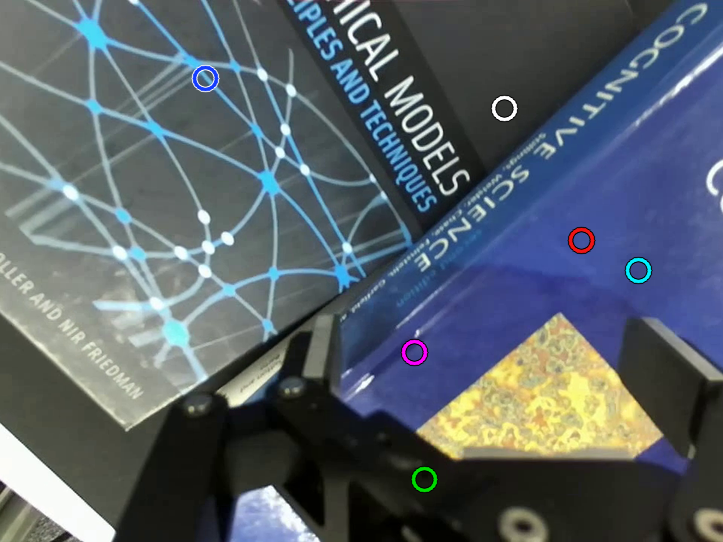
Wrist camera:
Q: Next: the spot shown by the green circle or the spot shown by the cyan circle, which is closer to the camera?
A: The spot shown by the green circle.
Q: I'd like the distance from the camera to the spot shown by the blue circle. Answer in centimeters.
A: Approx. 16.4 cm.
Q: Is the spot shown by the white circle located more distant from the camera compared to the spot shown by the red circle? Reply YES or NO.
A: YES.
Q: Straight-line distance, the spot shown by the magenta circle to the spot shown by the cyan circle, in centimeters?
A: Approx. 7.2 cm.
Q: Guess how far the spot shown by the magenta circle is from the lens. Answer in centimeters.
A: Approx. 15.4 cm.
